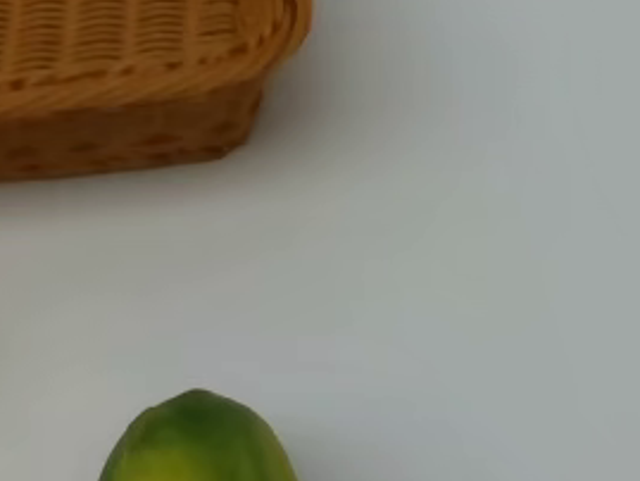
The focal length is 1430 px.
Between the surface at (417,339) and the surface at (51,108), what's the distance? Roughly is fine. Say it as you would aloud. fifteen centimetres
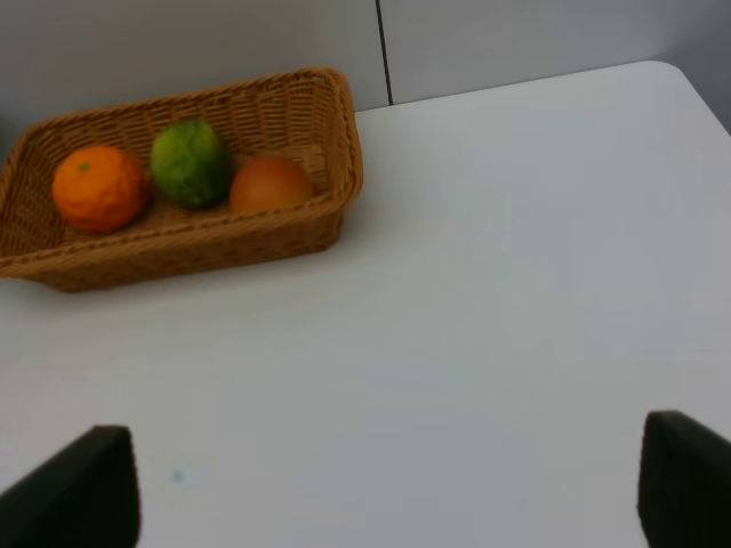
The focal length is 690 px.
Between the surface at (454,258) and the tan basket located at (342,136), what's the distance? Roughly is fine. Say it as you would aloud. fourteen centimetres
